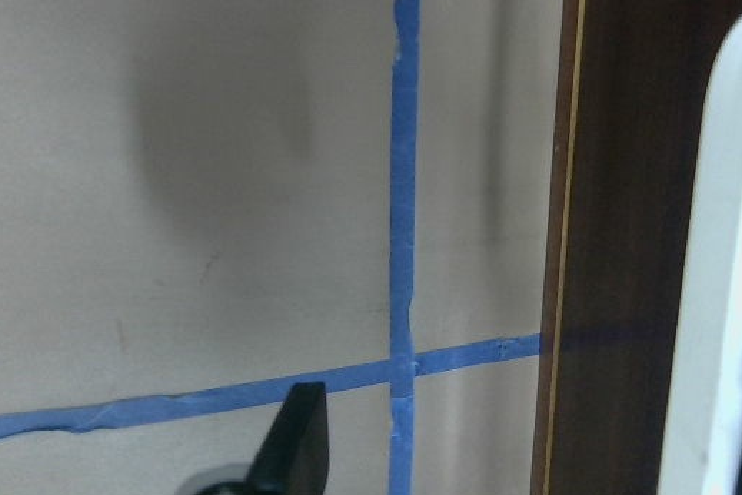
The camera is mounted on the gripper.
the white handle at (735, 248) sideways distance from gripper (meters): right: 0.043
